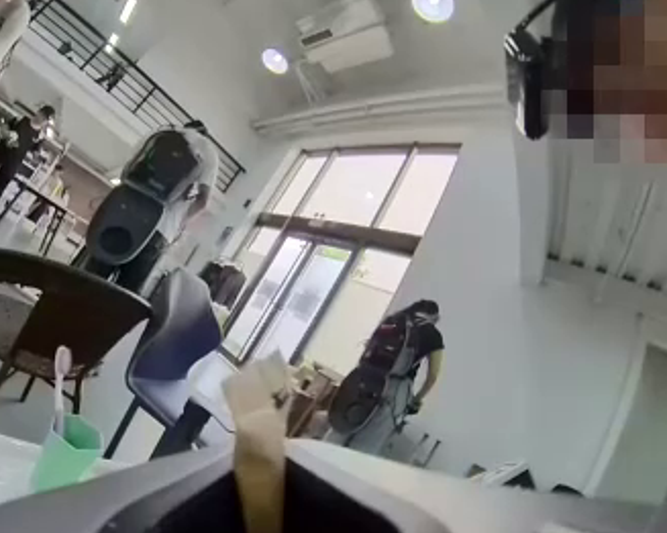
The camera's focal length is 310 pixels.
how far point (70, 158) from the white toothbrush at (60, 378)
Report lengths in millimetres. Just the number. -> 6278
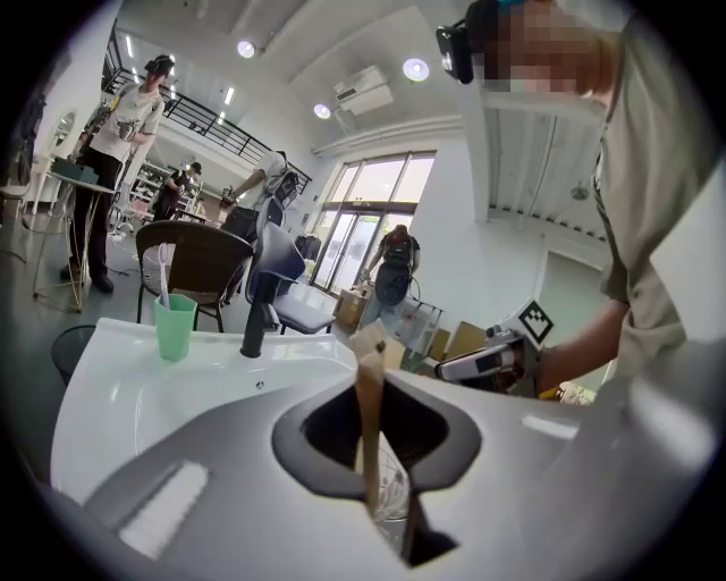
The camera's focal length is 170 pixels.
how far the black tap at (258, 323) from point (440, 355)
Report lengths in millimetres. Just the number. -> 2616
